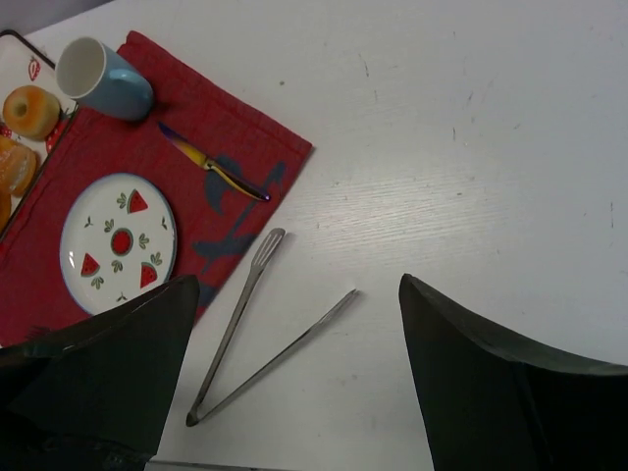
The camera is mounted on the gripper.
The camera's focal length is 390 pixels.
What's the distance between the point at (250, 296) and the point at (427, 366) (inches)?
15.2
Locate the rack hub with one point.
rack hub not found
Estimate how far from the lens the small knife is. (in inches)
20.1
